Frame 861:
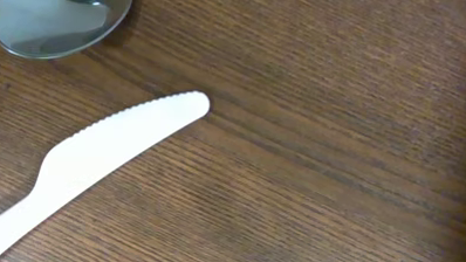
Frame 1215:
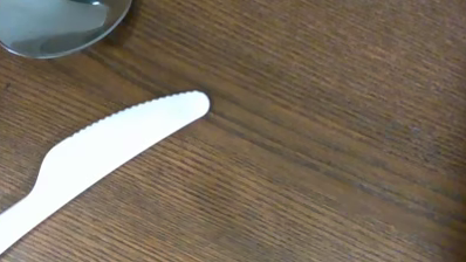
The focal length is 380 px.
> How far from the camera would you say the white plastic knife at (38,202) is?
Its depth is about 148 mm.
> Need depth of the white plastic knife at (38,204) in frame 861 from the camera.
Roughly 148 mm from the viewpoint.
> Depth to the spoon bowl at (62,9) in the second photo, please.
Looks like 157 mm.
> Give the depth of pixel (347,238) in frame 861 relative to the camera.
It's about 164 mm away.
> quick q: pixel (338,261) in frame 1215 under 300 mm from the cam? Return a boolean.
true
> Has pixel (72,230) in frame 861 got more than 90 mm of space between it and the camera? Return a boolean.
true
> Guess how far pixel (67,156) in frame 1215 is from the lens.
Approximately 152 mm.
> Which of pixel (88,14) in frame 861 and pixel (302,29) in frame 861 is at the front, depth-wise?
Pixel (88,14) in frame 861 is closer to the camera.
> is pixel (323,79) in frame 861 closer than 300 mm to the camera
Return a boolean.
true
